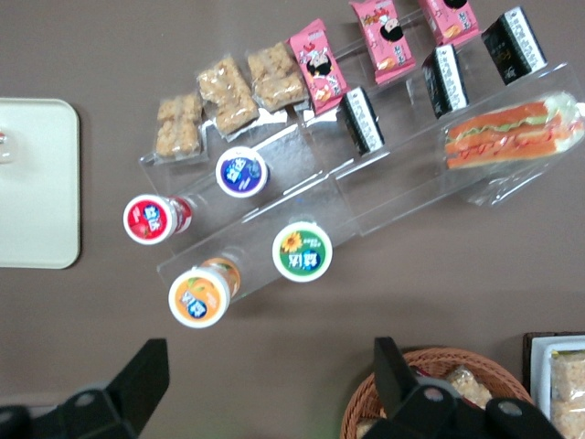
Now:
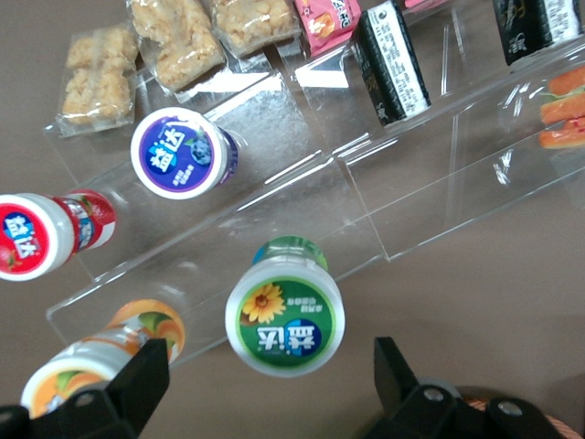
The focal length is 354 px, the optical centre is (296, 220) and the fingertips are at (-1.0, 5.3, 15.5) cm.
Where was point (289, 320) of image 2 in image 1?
[304, 250]
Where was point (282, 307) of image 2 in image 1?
[300, 244]
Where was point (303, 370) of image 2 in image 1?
[311, 277]
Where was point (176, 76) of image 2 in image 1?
[229, 125]
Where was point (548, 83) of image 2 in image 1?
[448, 132]
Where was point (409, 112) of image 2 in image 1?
[372, 149]
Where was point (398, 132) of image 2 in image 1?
[367, 159]
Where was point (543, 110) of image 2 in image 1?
[445, 147]
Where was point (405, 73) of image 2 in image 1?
[368, 127]
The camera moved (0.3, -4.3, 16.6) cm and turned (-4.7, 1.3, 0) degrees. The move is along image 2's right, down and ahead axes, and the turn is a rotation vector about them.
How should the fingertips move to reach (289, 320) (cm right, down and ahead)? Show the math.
In image 1: (304, 250)
Lens distortion: small
Without the rotation = (304, 250) rotated by (4.7, -1.3, 0) degrees = (296, 221)
Disparity in y = 221 − 320 = -99 px
Pixels from centre = 221 − 220 = 1 px
Depth = (focal length × move down − pixels from centre × move ahead) ÷ disparity = (354 × (-4.3) − 1 × 16.6) ÷ (-99) = (-1522.2 − 16.6) ÷ (-99) = -1538.8 ÷ (-99) = 15.5 cm
Right of the camera = (x − centre x) × depth ÷ focal length = (289 − 296) × 15.5 ÷ 354 = -0.3 cm
Down from the camera = (y − centre y) × depth ÷ focal length = (320 − 220) × 15.5 ÷ 354 = 4.4 cm
From the fingertips = (right, down, depth) − fingertips = (-0.3, 4.4, 15.5) − (-1.0, 5.3, 15.5) = (0.7, -0.9, 0.0) cm
Is that point where the fingertips would close? yes
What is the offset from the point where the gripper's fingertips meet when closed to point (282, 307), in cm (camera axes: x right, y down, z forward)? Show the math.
In image 1: (300, 244)
Lens distortion: small
Without the rotation = (300, 244) rotated by (4.7, -1.3, 0) degrees = (292, 215)
Disparity in y = 215 − 307 = -92 px
Pixels from centre = 215 − 220 = -5 px
Depth = (focal length × move down − pixels from centre × move ahead) ÷ disparity = (354 × (-4.3) − (-5) × 16.6) ÷ (-92) = (-1522.2 − (-83)) ÷ (-92) = -1439.2 ÷ (-92) = 15.6 cm
Right of the camera = (x − centre x) × depth ÷ focal length = (282 − 296) × 15.6 ÷ 354 = -0.6 cm
Down from the camera = (y − centre y) × depth ÷ focal length = (307 − 220) × 15.6 ÷ 354 = 3.8 cm
From the fingertips = (right, down, depth) − fingertips = (-0.6, 3.8, 15.6) − (-1.0, 5.3, 15.5) = (0.4, -1.5, 0.1) cm
Is that point where the fingertips would close? maybe
